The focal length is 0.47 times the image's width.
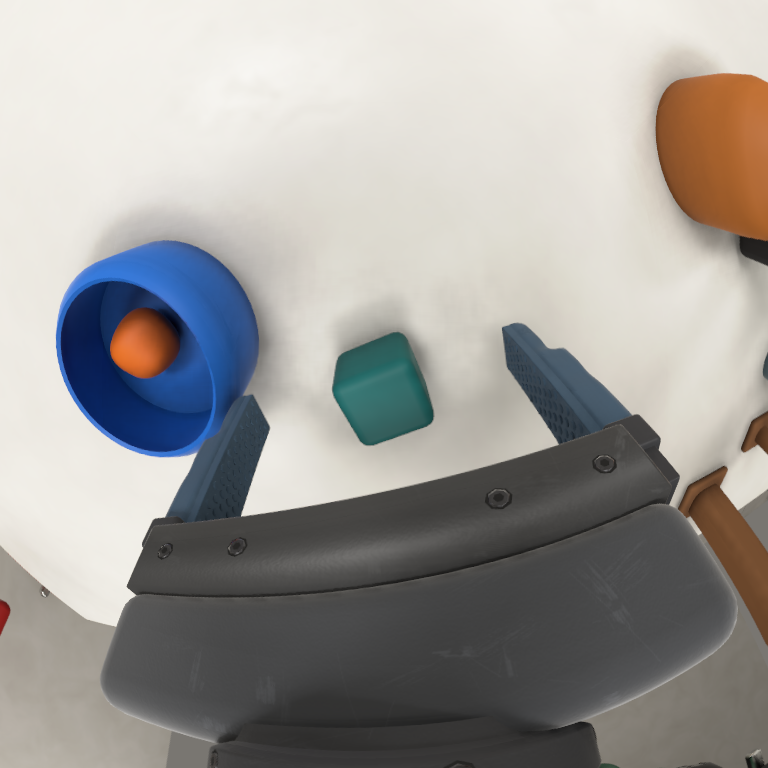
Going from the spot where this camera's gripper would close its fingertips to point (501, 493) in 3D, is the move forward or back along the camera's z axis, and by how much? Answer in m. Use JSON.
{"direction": "back", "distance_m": 0.095}

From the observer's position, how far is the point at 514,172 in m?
0.146

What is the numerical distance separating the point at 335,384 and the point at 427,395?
0.142ft

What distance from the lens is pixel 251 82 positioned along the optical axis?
117mm

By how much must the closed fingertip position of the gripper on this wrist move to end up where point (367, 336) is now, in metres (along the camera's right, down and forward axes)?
(-0.006, -0.023, 0.035)

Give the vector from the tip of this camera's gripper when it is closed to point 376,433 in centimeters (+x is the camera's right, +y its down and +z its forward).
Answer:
(-0.1, 2.5, 1.8)

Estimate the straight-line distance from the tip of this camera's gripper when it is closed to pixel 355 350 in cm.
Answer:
3.5

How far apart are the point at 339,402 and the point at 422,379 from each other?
0.142 ft

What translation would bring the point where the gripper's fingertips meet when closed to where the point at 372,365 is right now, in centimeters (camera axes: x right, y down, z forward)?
(-0.3, -0.7, 0.7)

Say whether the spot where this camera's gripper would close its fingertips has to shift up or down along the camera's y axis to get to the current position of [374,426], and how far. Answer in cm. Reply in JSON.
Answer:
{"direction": "down", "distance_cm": 2.2}

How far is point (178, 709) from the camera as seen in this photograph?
32 millimetres

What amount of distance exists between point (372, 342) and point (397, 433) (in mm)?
48

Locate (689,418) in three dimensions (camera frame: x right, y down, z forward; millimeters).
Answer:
(269, 30, 235)

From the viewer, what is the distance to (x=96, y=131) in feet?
0.376

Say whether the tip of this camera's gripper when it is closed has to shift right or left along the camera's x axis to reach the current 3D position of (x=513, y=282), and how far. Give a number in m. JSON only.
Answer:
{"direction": "right", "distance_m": 0.070}

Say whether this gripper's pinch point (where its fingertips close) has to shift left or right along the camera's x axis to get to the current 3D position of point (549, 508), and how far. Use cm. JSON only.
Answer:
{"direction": "right", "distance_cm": 2.9}

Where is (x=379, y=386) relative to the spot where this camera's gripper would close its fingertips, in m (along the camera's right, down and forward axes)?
(0.000, 0.003, 0.004)

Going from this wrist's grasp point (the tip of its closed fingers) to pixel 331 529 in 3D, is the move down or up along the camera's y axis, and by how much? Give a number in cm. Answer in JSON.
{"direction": "down", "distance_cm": 2.8}

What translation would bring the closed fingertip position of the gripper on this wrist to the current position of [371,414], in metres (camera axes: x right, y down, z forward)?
(-0.003, 0.016, 0.012)

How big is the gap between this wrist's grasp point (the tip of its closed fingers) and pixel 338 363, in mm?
34
